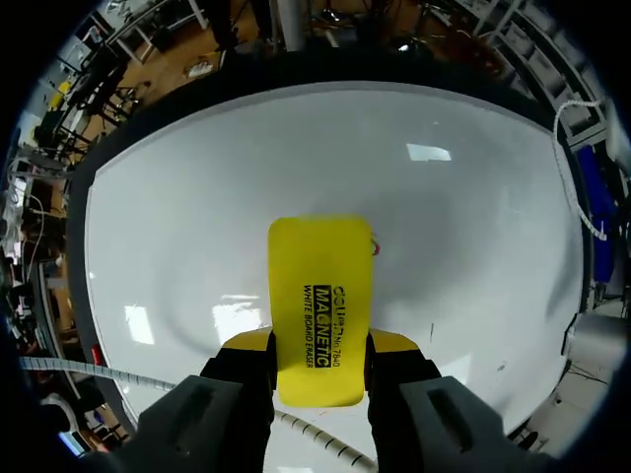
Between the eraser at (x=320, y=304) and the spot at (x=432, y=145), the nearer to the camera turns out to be the eraser at (x=320, y=304).
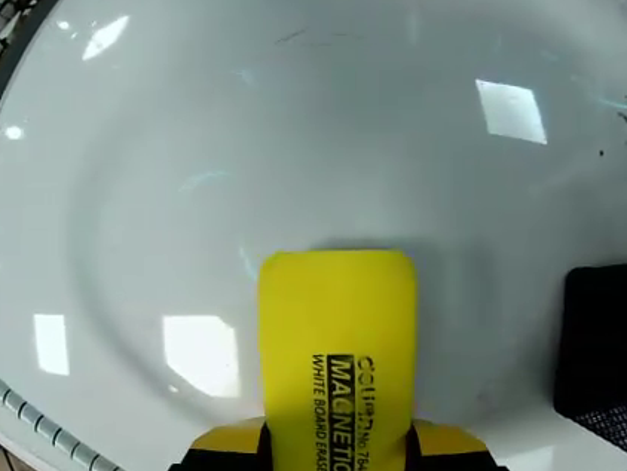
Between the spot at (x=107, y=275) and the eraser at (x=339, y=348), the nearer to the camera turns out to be the eraser at (x=339, y=348).
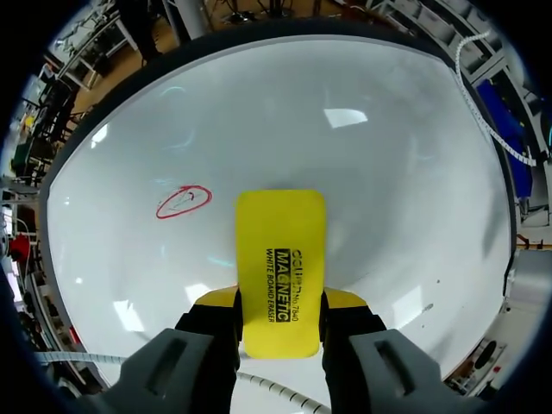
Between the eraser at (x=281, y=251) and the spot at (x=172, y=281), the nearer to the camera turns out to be the eraser at (x=281, y=251).
